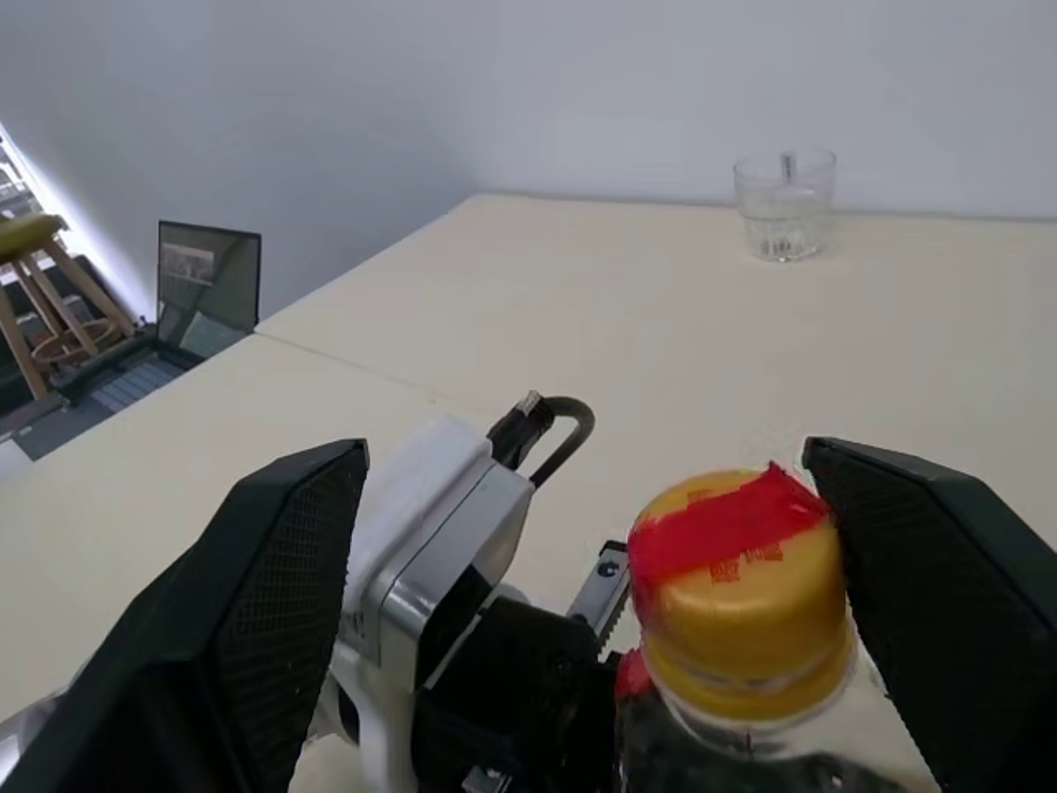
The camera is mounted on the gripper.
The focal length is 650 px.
- spatial distance the yellow cap at pixel (x=750, y=636) to the bottle at pixel (x=750, y=693): 11 millimetres
- the bottle depth estimate: 91 millimetres
- the yellow cap grip opening: 29 millimetres
